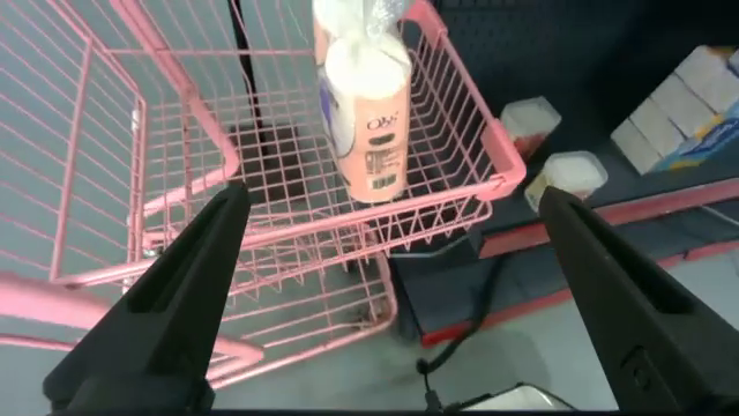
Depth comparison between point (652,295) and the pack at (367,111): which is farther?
the pack at (367,111)
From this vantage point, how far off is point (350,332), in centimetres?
93 centimetres
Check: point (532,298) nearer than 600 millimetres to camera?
no
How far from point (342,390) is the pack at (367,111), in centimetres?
77 centimetres
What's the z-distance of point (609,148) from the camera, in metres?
0.71 metres
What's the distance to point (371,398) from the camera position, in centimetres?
91 centimetres
